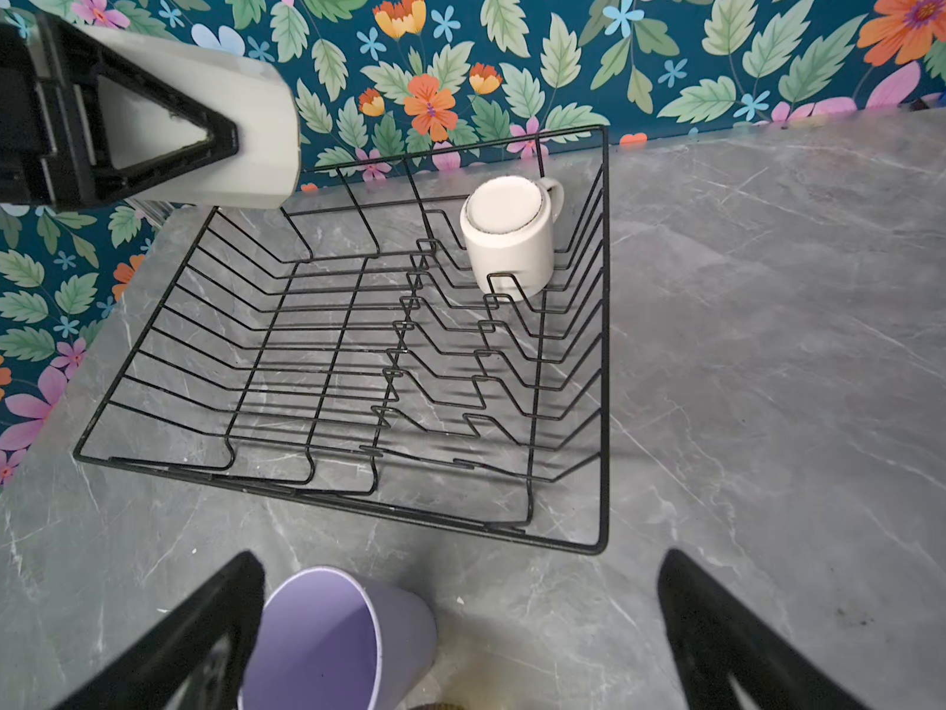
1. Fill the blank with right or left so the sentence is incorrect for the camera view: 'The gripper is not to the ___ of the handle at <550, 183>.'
left
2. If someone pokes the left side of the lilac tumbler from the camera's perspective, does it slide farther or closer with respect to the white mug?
closer
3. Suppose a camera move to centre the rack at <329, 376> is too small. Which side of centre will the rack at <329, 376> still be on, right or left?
left
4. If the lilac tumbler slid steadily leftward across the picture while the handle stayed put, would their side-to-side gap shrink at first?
no
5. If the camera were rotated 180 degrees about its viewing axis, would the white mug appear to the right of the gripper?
no
